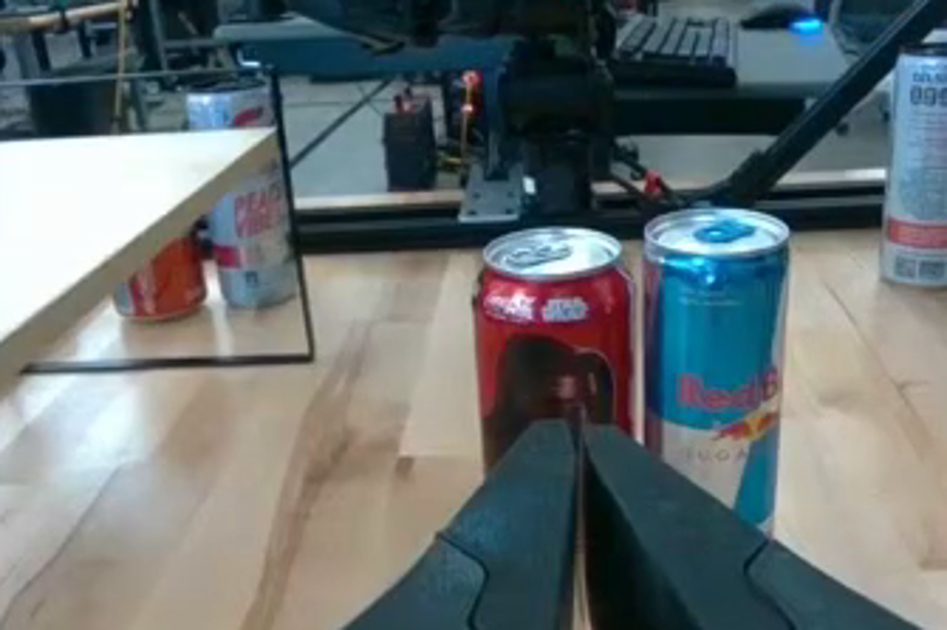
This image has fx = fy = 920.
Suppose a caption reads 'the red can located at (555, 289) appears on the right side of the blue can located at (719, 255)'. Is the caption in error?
Yes
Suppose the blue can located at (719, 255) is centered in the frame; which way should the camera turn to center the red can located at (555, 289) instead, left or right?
Left
